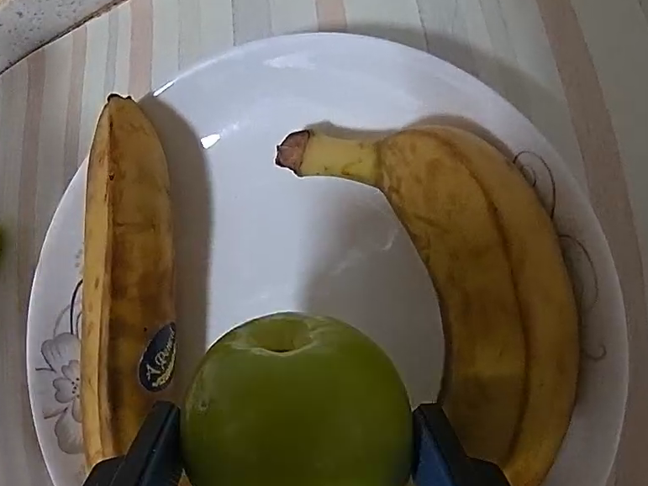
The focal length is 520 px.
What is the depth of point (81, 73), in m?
0.242
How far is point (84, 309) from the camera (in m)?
0.167
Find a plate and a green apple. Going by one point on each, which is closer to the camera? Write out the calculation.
Plate: at (267, 239), depth ≈ 18.0 cm
Green apple: at (296, 417), depth ≈ 10.0 cm
Depths: 10.0 < 18.0
Answer: green apple
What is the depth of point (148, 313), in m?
0.166
